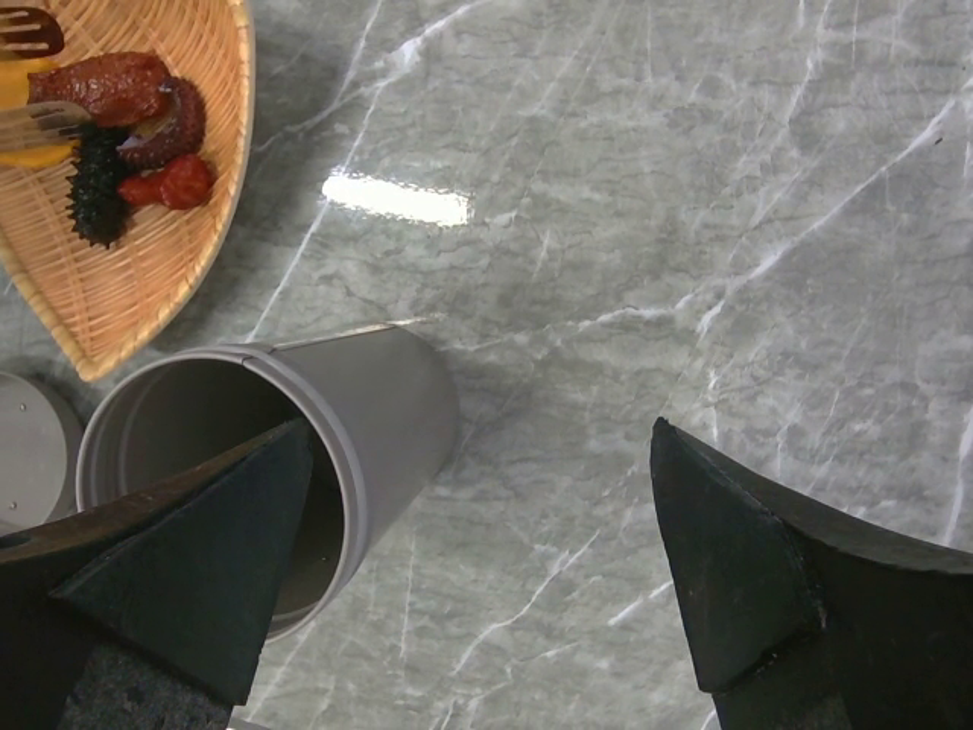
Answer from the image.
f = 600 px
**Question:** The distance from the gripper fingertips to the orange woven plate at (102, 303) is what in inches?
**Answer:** 12.1 in

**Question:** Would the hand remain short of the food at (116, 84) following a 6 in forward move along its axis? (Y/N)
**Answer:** Y

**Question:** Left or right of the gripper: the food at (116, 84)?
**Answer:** left

